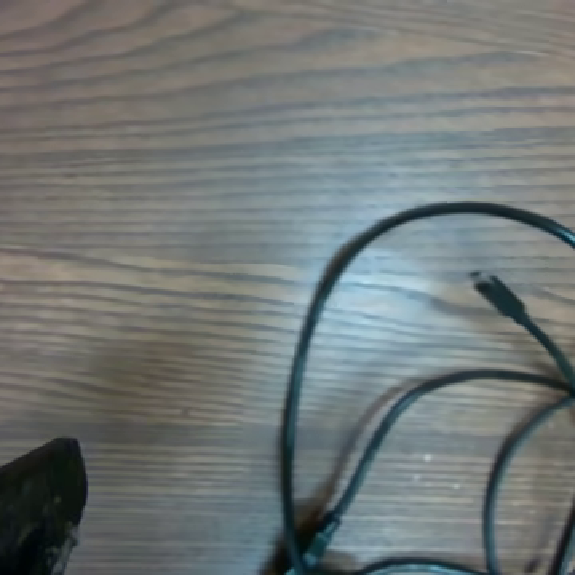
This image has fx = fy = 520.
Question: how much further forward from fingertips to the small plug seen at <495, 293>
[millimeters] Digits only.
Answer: 157

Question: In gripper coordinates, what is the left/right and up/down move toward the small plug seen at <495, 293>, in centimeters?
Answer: 7.4 to the right, 4.2 down

